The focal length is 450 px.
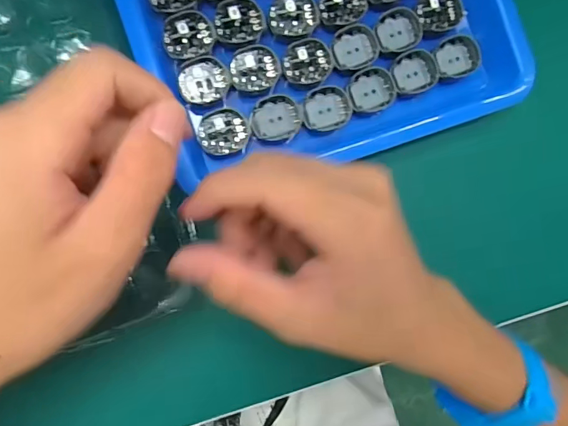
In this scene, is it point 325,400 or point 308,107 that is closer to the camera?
point 308,107

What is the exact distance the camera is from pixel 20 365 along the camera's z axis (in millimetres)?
142

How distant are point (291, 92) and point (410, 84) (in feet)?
0.240

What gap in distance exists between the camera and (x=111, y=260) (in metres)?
0.140

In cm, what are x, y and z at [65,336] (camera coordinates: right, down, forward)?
(-7.1, 4.0, 14.6)

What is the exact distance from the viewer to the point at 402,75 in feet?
0.884

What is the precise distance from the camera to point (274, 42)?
257 mm

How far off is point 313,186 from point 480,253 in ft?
2.259

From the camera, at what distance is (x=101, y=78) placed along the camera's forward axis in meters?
0.138

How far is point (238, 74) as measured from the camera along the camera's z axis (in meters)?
0.254

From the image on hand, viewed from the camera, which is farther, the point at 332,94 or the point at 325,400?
the point at 325,400

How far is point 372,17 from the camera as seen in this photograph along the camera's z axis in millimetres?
265

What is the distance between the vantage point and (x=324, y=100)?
262mm

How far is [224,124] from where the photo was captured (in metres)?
0.251

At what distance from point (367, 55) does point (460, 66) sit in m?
0.060

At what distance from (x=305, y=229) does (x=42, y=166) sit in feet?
0.274

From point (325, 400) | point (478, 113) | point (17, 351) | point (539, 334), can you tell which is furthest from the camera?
point (539, 334)

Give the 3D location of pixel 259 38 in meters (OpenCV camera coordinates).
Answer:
(-0.014, -0.099, 0.256)

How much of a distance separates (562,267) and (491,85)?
20.80 inches

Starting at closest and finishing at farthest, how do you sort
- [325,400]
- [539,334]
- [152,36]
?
[152,36] → [325,400] → [539,334]

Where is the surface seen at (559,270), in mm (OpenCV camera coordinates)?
(421, 87, 686)

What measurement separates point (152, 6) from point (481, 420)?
0.280 metres
